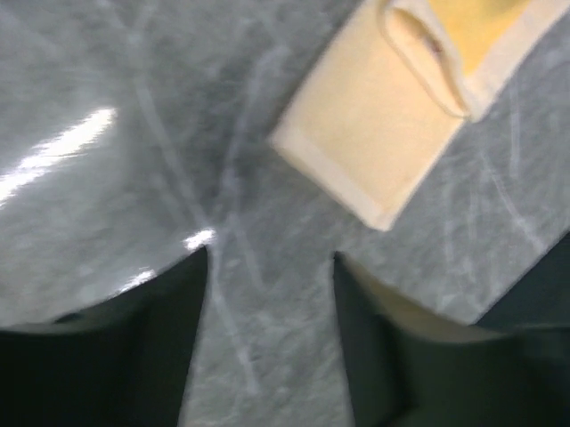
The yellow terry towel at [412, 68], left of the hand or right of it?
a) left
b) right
b)
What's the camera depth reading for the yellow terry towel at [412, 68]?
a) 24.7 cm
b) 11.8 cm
a)
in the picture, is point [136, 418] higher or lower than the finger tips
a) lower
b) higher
a)
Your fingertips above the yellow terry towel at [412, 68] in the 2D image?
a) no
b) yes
a)
